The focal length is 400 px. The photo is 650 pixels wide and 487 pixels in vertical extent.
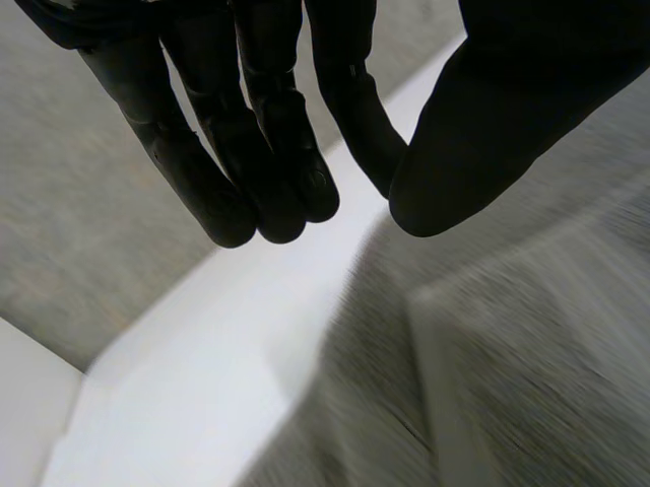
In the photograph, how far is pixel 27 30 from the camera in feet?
1.424
